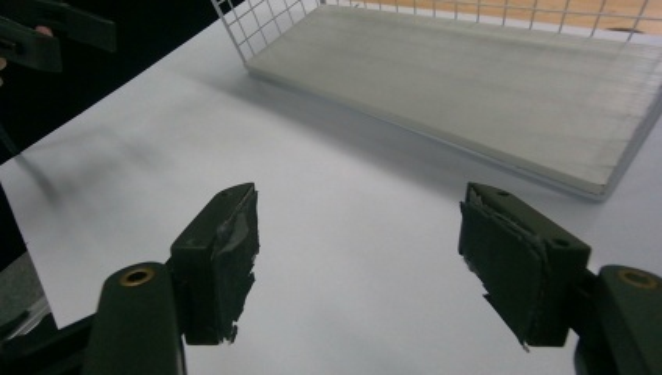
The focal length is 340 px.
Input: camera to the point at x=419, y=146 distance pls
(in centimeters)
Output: 28.9
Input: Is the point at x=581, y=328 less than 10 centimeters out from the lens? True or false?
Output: true
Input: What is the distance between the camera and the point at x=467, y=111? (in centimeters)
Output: 27.9
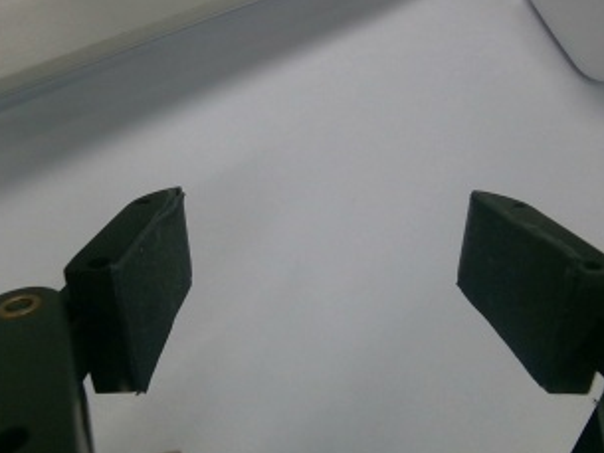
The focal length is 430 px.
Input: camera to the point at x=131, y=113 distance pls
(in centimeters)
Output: 21.6
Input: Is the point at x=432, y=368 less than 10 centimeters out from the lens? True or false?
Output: false
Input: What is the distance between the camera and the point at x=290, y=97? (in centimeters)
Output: 25.4
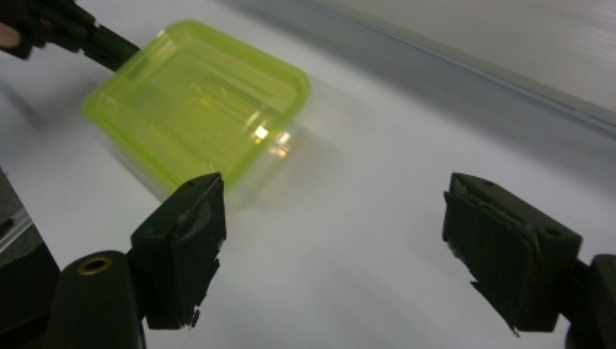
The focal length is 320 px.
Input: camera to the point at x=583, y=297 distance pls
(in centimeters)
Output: 6.0
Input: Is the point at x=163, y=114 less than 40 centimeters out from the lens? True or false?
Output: true
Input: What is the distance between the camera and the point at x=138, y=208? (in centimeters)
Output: 24.2
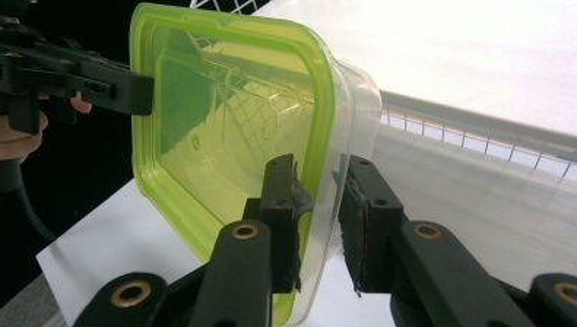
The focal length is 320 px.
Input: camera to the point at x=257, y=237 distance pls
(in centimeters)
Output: 6.6
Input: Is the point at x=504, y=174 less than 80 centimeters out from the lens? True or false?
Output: true
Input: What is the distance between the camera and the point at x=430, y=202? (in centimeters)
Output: 35.4
